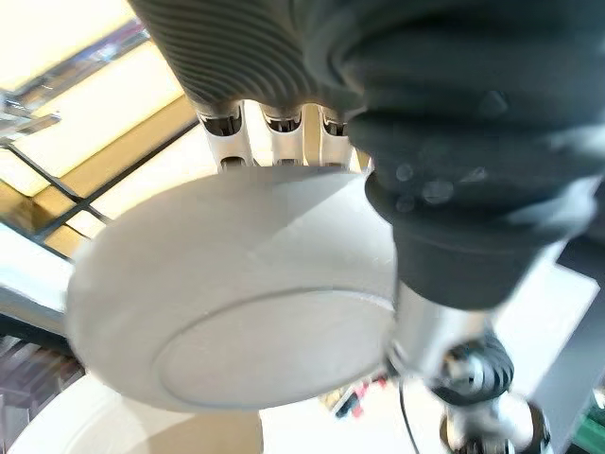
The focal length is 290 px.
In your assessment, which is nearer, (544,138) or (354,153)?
(544,138)

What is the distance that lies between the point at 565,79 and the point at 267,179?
80mm

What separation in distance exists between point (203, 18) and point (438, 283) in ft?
0.271

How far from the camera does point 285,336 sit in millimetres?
152

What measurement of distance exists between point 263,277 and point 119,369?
0.268 feet

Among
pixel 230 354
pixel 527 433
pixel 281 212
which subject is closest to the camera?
pixel 281 212

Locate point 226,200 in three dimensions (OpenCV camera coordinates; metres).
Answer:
(-0.029, -0.015, 0.103)

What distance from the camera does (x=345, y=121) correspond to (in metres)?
0.098

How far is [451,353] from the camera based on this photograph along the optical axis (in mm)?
183

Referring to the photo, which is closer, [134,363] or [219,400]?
[134,363]

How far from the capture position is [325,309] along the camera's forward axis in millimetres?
138

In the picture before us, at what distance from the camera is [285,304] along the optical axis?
0.124 metres

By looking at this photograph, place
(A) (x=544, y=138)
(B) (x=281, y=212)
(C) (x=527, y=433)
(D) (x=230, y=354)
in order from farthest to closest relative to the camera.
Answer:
(C) (x=527, y=433) > (D) (x=230, y=354) > (B) (x=281, y=212) > (A) (x=544, y=138)

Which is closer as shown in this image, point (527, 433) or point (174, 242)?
point (174, 242)

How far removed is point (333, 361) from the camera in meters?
0.182

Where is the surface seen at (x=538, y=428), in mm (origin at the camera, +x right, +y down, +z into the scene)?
(221, 178, 285)

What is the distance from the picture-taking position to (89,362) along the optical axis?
0.124m

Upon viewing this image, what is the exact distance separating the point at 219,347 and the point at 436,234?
11.8 centimetres

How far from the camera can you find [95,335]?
115 millimetres

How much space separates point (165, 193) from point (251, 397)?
148 millimetres

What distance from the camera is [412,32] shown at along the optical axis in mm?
49

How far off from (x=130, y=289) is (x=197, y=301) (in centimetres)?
2.3

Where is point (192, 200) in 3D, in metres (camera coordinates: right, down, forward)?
(-0.041, -0.015, 0.104)
